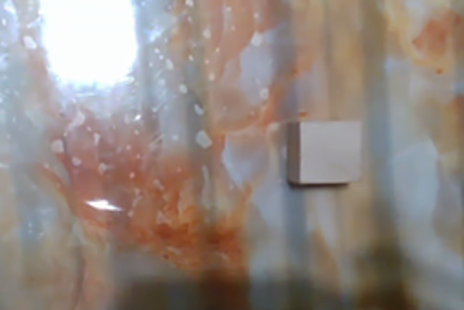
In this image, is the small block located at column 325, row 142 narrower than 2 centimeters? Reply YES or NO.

NO.

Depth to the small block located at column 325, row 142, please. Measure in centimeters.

39.4

